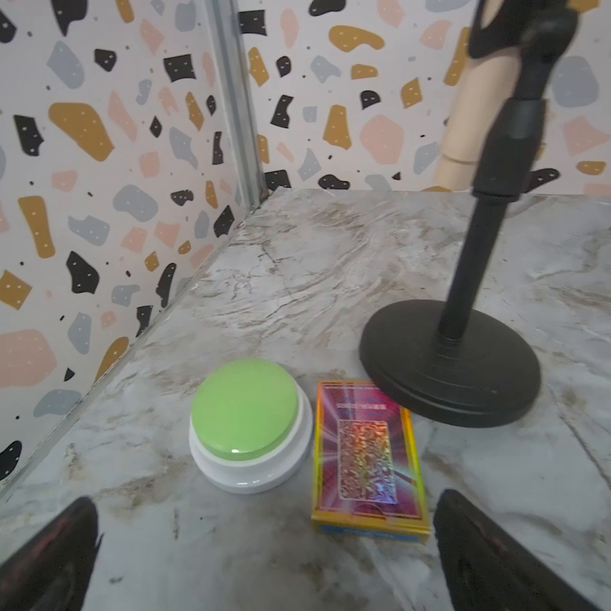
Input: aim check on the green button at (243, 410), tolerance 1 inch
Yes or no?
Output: No.
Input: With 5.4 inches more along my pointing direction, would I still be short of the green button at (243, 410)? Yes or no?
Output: No.
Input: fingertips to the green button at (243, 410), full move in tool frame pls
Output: Left: 0.4 inches, then down: 2.2 inches, then forward: 4.3 inches.
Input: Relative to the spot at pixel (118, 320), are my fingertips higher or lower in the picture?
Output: Lower.
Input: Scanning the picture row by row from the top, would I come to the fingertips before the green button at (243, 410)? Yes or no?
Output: No.
